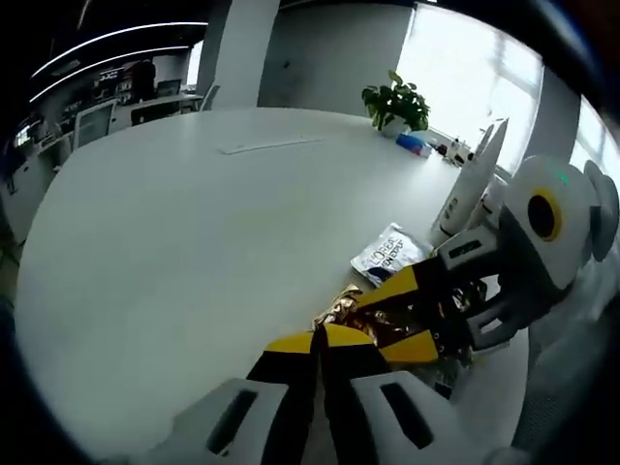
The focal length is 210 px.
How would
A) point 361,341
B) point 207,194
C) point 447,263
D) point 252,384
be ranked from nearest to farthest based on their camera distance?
point 252,384 < point 361,341 < point 447,263 < point 207,194

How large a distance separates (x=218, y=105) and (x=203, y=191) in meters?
2.671

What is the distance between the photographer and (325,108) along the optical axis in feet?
8.216

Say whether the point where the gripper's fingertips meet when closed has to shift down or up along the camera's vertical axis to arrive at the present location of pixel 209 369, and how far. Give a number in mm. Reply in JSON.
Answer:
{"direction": "down", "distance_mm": 32}

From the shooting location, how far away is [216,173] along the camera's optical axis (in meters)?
0.267

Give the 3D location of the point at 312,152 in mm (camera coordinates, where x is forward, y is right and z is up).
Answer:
(412, -4, 169)

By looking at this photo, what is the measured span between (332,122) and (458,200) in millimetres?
805

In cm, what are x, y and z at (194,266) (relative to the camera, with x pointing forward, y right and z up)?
(14.5, -9.8, -2.8)

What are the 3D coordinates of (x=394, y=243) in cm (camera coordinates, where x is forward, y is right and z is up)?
(22.0, 9.1, -1.3)

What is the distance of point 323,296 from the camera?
153mm

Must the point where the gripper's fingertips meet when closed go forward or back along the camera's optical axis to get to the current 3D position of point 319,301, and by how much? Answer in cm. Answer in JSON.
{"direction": "forward", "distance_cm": 2.5}

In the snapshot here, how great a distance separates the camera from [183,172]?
0.830 ft

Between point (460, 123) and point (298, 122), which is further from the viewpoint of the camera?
point (460, 123)

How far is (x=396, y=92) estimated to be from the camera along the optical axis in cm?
75.8

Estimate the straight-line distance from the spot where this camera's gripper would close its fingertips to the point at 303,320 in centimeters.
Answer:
1.6

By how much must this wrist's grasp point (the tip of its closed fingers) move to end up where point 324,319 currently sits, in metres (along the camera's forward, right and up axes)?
(0.011, 0.009, -0.011)

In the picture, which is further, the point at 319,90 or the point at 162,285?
the point at 319,90

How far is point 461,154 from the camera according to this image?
1.217 meters

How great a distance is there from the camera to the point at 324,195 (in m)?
0.277

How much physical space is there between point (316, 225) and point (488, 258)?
0.555 feet

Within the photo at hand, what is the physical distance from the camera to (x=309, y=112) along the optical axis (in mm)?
979

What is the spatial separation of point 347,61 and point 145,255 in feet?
9.796

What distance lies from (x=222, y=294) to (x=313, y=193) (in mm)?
182

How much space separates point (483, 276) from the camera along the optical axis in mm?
105

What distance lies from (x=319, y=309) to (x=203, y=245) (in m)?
0.114

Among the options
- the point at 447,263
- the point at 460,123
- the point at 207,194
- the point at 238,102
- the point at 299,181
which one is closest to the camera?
the point at 447,263

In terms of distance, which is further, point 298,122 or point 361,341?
point 298,122
